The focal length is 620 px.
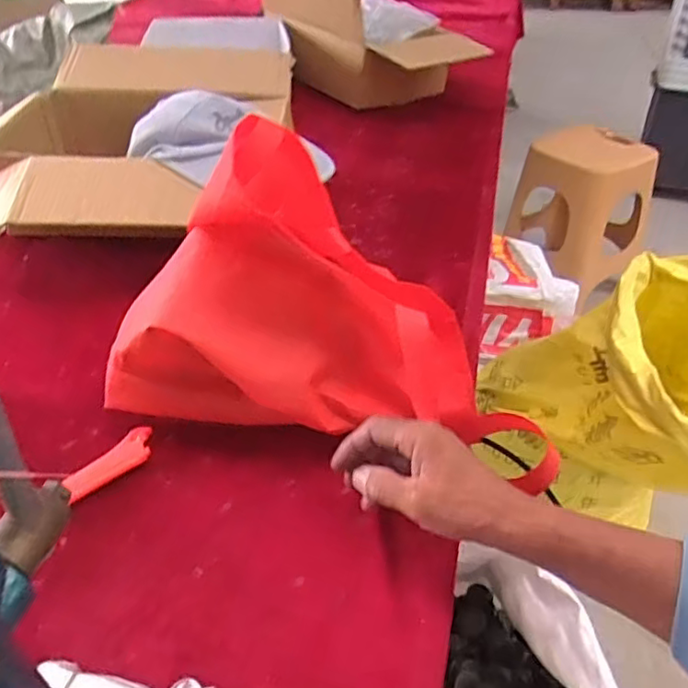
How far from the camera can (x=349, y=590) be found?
448mm

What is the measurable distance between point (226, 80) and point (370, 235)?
0.424 m

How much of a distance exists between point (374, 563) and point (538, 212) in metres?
1.870

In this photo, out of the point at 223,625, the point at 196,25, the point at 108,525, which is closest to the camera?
the point at 223,625

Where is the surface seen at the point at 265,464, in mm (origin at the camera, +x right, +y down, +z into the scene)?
(-69, 105, 541)

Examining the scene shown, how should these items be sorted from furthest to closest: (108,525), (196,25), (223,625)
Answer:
(196,25) > (108,525) > (223,625)

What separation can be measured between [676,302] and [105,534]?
0.960 meters

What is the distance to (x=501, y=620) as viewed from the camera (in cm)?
71.5

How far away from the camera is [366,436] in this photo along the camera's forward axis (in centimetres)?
46.4

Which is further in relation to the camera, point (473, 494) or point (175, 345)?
point (175, 345)

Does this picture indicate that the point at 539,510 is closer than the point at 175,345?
Yes

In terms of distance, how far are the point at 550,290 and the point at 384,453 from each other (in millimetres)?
1035

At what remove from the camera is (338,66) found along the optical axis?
4.030 feet

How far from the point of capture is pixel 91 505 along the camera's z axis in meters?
0.503

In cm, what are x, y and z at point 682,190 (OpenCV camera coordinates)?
(124.9, -56.4, 227.0)

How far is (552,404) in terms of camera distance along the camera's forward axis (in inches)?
42.43

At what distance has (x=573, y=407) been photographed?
104.6 centimetres

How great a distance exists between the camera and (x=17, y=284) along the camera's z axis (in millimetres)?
733

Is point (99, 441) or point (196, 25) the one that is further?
point (196, 25)

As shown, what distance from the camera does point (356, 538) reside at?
1.587 feet

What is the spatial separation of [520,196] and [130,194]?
62.25 inches

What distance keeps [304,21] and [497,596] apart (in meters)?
1.114

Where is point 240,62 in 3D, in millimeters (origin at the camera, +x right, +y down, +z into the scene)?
(-169, -459, 1004)
